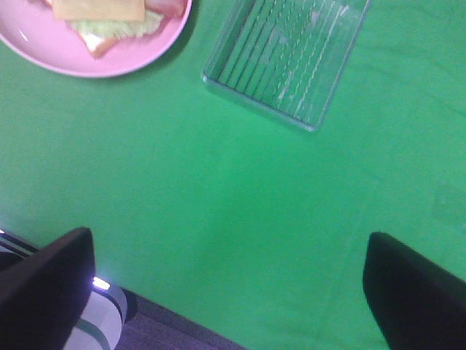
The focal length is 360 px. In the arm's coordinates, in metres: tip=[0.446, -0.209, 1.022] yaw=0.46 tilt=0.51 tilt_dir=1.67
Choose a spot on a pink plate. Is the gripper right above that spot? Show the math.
Pink plate: pixel (44, 40)
Spot straight below the gripper: (178, 218)
Error right in the picture ≈ -0.135 m
Error up in the picture ≈ 0.177 m
Picture right, in the arm's axes = (cos(yaw), sin(yaw)) = (cos(0.46), sin(0.46)) = (0.896, 0.444)
Picture up, in the arm's axes = (-sin(yaw), cos(yaw)) = (-0.444, 0.896)
Move = error right × picture right + error up × picture up = -0.135 × (0.896, 0.444) + 0.177 × (-0.444, 0.896) = (-0.200, 0.099) m
New position = tip + move = (0.446, -0.209) + (-0.200, 0.099) = (0.246, -0.110) m
Distance to move = √((-0.200)² + 0.099²) = 0.223 m
Lined up (within 0.02 m)? 0.223 ≥ 0.02, so no
